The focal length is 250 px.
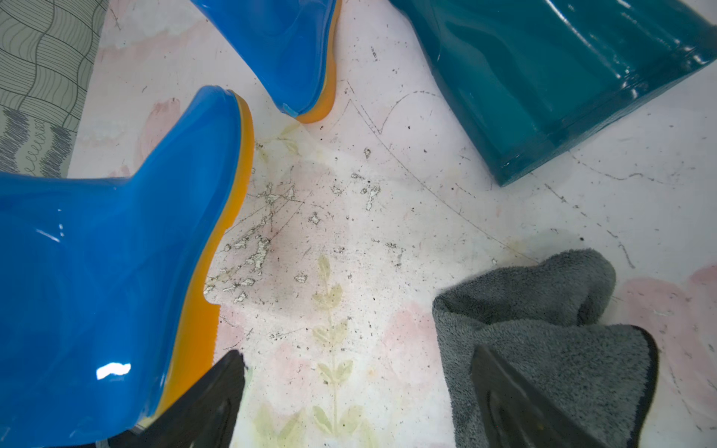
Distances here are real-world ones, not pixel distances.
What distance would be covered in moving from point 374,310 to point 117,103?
1.914 feet

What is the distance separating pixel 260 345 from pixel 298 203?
6.13 inches

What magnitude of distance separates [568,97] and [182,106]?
0.49m

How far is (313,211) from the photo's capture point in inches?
11.39

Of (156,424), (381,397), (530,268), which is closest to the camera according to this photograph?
(156,424)

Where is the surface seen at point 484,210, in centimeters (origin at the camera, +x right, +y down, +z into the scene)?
(12.1, -0.9, 23.2)

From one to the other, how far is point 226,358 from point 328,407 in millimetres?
204

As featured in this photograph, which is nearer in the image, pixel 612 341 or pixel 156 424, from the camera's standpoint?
pixel 156 424

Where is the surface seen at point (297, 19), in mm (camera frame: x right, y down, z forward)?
(-52, -172, 228)

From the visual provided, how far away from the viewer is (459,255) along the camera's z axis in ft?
0.76

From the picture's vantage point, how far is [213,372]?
0.08m

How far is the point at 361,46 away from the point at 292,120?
11.8 cm

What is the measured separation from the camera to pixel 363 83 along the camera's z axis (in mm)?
295

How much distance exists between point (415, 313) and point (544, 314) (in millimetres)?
99

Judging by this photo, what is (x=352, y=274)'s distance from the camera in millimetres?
262

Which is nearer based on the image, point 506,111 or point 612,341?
point 612,341

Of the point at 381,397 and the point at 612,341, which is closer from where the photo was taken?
the point at 612,341

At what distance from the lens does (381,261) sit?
25.5cm

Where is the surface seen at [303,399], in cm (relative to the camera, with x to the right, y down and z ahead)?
(-5.2, 16.9, 25.6)

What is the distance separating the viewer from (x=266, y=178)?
0.32 m

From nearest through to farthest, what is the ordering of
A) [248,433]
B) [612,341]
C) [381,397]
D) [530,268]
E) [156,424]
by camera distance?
[156,424] < [612,341] < [530,268] < [381,397] < [248,433]

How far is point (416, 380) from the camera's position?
0.23 meters

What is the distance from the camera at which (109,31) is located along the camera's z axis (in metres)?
0.52
